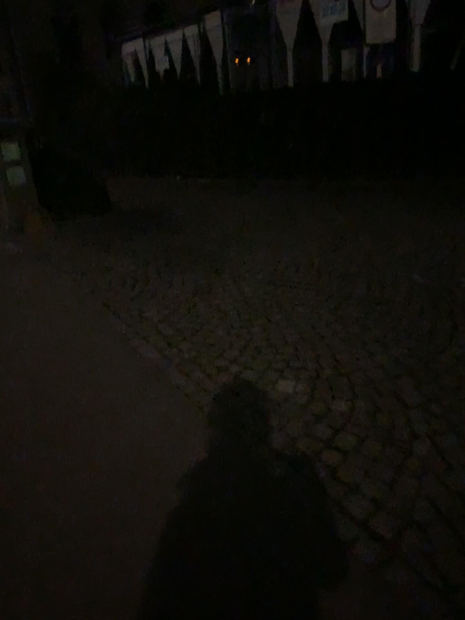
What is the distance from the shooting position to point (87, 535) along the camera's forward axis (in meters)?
1.69

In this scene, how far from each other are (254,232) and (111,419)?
2956 millimetres

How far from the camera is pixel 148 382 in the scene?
2.48m

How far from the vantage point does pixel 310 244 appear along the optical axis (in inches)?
173

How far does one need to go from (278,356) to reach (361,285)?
1.09 m

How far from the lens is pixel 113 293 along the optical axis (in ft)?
11.7

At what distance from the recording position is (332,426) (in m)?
2.12

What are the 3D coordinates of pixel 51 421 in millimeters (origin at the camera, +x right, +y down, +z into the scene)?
(-798, 522, 2270)

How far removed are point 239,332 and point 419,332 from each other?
98 cm

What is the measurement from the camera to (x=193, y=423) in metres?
2.18

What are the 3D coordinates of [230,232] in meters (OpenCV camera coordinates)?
(-0.01, -0.67, 4.89)

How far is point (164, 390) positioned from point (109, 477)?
570 millimetres

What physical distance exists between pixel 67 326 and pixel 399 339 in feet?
6.32

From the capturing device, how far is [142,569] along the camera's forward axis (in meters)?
1.56

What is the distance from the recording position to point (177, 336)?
2.91 m

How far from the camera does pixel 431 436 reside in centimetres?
201

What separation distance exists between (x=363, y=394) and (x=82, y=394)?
1.30 meters

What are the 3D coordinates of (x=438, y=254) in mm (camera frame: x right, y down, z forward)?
(1586, -375, 3938)
